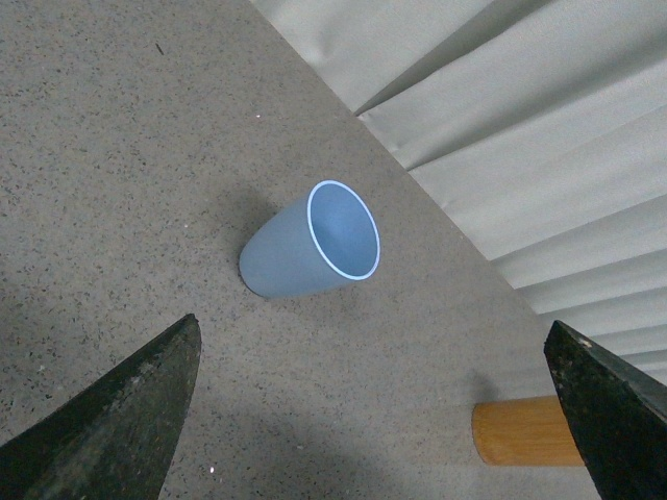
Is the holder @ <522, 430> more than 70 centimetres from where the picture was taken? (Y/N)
N.
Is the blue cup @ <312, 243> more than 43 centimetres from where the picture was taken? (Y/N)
N.
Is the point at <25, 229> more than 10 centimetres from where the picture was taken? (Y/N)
Y.
